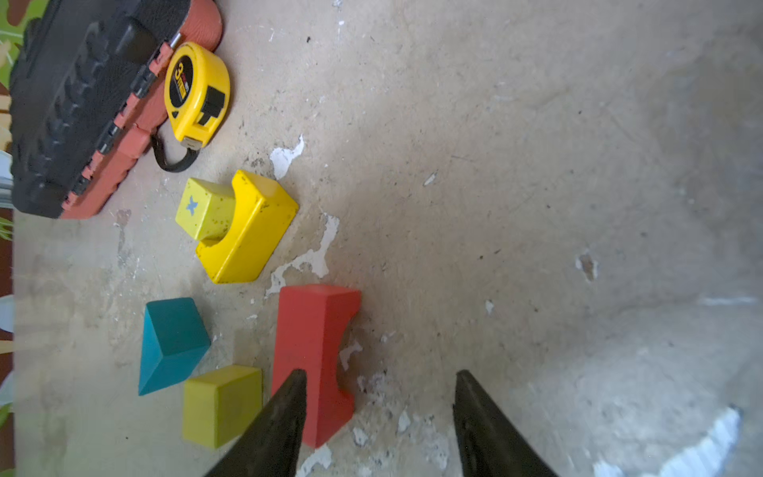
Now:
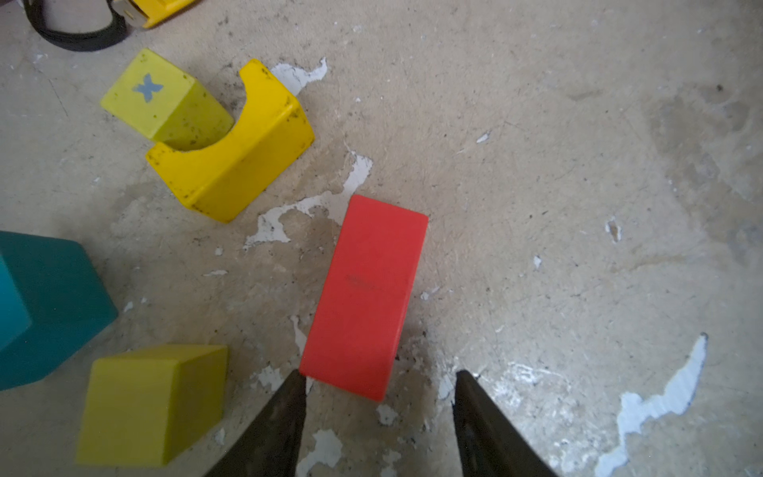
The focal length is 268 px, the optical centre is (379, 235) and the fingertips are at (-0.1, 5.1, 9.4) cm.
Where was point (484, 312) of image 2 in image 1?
[435, 356]
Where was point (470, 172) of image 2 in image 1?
[419, 217]
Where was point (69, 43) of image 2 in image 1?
[174, 169]
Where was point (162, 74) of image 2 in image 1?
[197, 194]
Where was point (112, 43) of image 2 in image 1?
[191, 162]
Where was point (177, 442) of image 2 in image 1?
[226, 434]
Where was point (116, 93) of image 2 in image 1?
[180, 211]
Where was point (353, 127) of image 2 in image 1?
[324, 190]
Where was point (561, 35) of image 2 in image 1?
[517, 31]
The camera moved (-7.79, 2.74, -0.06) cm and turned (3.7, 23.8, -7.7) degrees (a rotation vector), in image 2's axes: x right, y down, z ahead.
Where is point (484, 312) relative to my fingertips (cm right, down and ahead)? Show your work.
In image 1: (435, 356)
Lens distortion: small
With the camera's turn undone = (435, 356) rotated by (-3.7, -23.8, 7.7) degrees = (303, 378)
Shift in x = 303 − 484 = -181 px
Pixels from centre = 303 − 379 = -76 px
Depth = (focal length × move right − pixels from centre × move ahead) ÷ shift = (268 × (-7.79) − (-76) × (-0.06)) ÷ (-181) = (-2087.72 − 4.56) ÷ (-181) = -2092.28 ÷ (-181) = 11.6 cm
Right of the camera ≈ 4.5 cm
Down from the camera ≈ 3.1 cm
From the fingertips = (right, down, depth) − fingertips = (4.5, 3.1, 11.6) − (-0.1, 5.1, 9.4) = (4.6, -2.0, 2.2) cm
Would the fingertips close on that exact spot? no
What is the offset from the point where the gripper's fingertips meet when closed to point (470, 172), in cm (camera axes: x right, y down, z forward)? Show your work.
In image 1: (419, 217)
Lens distortion: small
With the camera's turn undone = (419, 217) rotated by (-3.7, -23.8, 7.7) degrees = (307, 232)
Shift in x = 307 − 470 = -163 px
Pixels from centre = 307 − 379 = -72 px
Depth = (focal length × move right − pixels from centre × move ahead) ÷ shift = (268 × (-7.79) − (-72) × (-0.06)) ÷ (-163) = (-2087.72 − 4.32) ÷ (-163) = -2092.04 ÷ (-163) = 12.8 cm
Right of the camera ≈ 4.3 cm
Down from the camera ≈ -2.8 cm
From the fingertips = (right, down, depth) − fingertips = (4.3, -2.8, 12.8) − (-0.1, 5.1, 9.4) = (4.4, -7.9, 3.4) cm
Would the fingertips close on that exact spot? no
